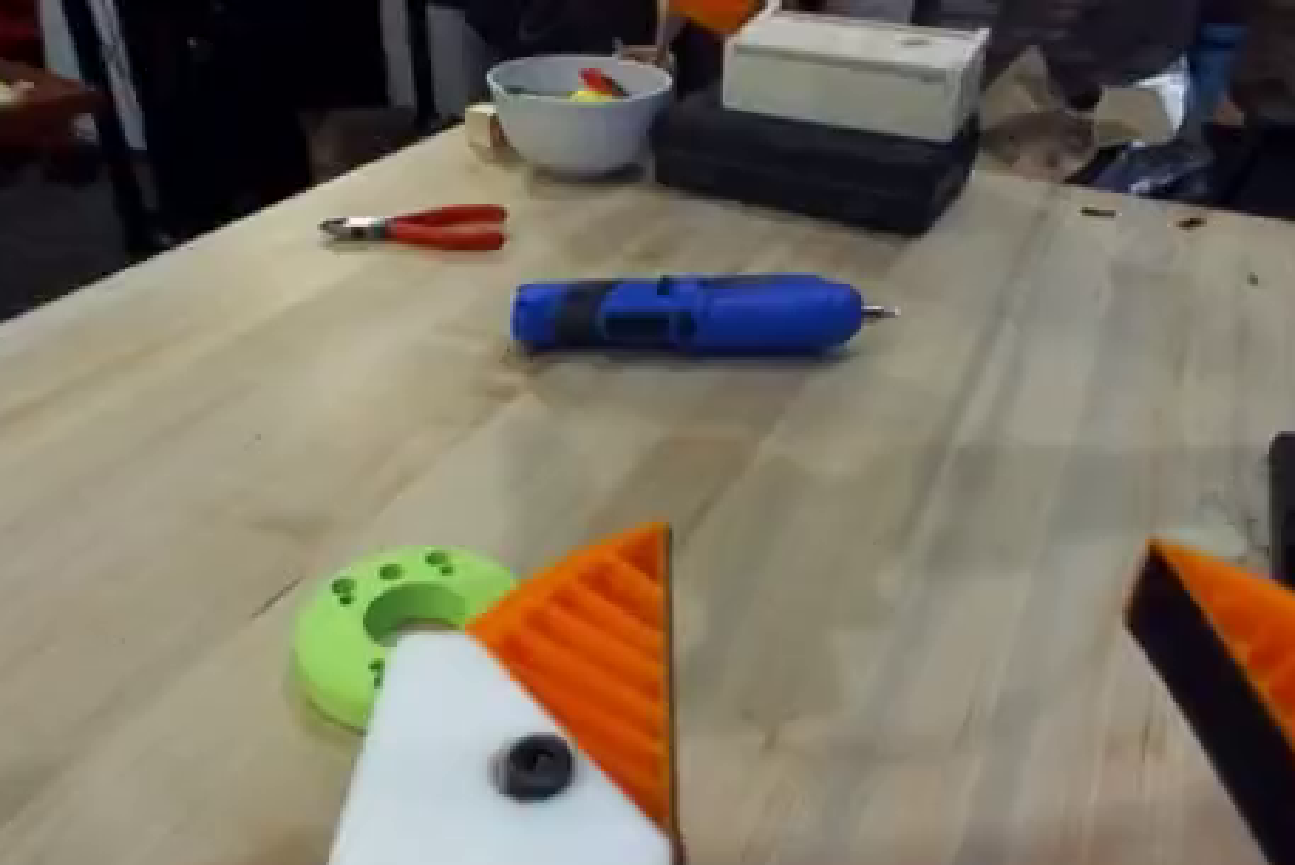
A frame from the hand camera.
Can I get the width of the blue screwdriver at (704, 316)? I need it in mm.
Maybe 43 mm.
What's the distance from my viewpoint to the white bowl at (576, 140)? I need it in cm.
81.6 cm from the camera.
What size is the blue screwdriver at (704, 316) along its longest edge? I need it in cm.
I'd guess 24.1 cm.
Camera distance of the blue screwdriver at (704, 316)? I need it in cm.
Close to 58.9 cm.
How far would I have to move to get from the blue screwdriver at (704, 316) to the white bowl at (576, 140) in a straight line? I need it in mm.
I get 307 mm.
